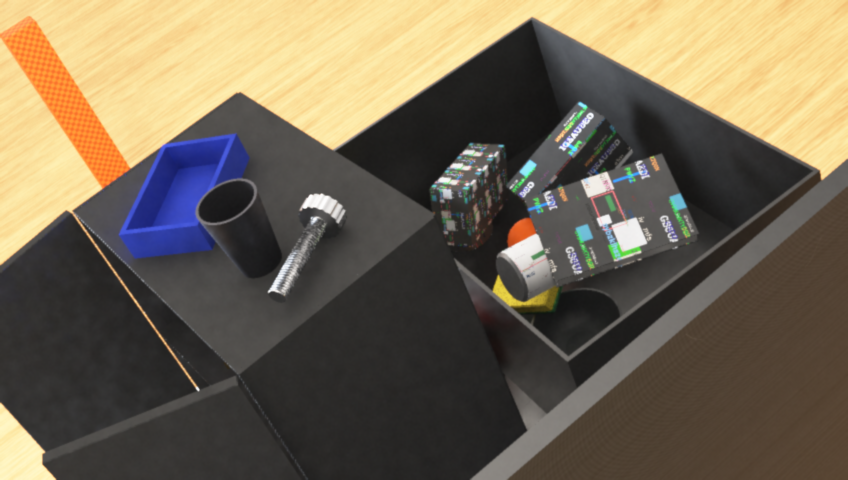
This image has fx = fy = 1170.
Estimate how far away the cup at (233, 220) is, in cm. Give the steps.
Actual size ≈ 10.5 cm
Edge pixels: (219, 184), (256, 277)
Size in the image = sqrt((256 - 219)^2 + (277 - 184)^2) = 100 px
Depth = focal length * actual size / size in the image = 1170 * 10.5 / 100 = 122.8 cm
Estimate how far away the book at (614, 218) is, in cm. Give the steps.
Actual size ≈ 19.3 cm
Edge pixels: (541, 243), (681, 196)
Size in the image = sqrt((681 - 541)^2 + (243 - 196)^2) = 148 px
Depth = focal length * actual size / size in the image = 1170 * 19.3 / 148 = 152.6 cm
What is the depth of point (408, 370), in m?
1.282
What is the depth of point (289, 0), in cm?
441.9
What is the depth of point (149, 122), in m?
4.111
